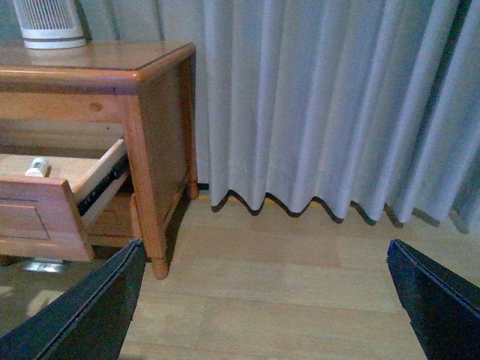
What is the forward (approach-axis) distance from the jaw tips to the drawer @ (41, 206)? approx. 24.4 centimeters
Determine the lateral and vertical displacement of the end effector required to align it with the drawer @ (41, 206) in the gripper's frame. left 26.9 centimeters; down 15.1 centimeters
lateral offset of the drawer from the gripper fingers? left 26.9 centimeters
